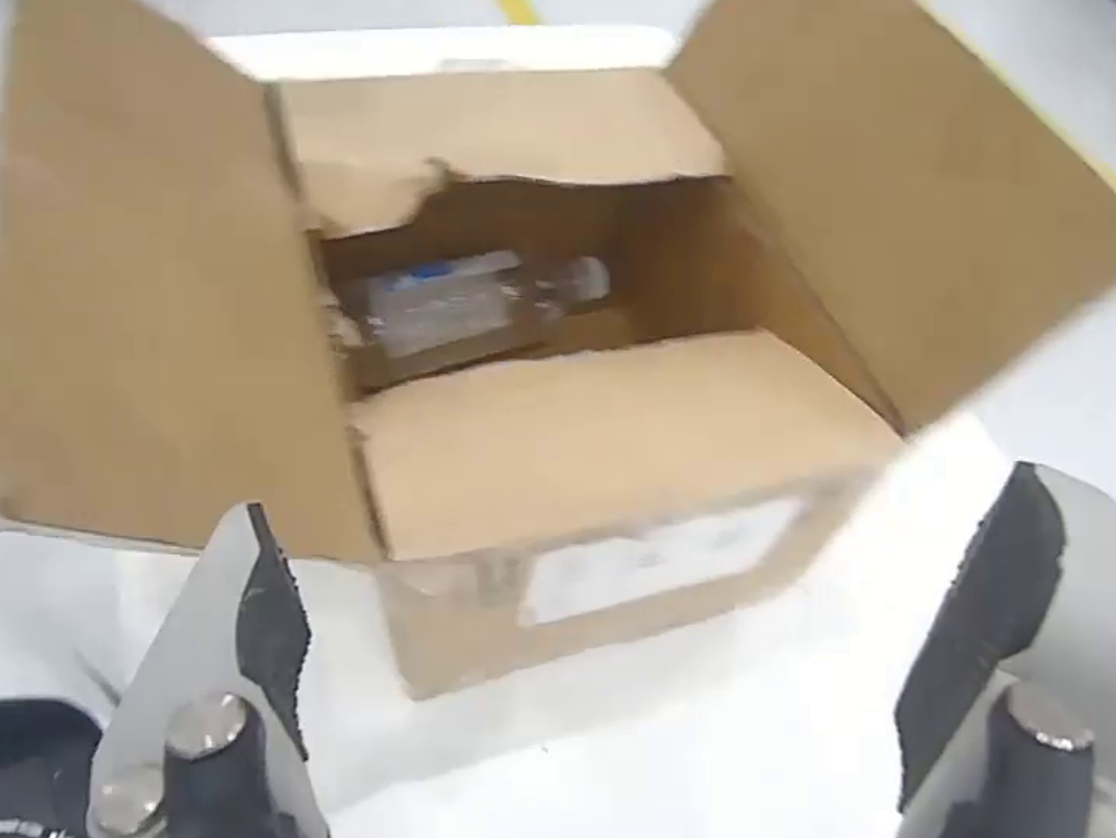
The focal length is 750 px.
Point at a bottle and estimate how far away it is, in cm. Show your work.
Position in the image: (442, 313)
Opposite edges: (360, 336), (607, 276)
Apparent span = sqrt((607 - 360)^2 + (336 - 276)^2) = 254 px
Real span ≈ 16.2 cm
Distance = focal length * real span / apparent span = 750 * 16.2 / 254 = 47.8 cm
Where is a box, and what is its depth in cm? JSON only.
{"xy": [828, 221], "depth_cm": 36.4}
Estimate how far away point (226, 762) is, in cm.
8.1
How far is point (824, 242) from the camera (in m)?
0.367
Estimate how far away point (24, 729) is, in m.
0.640
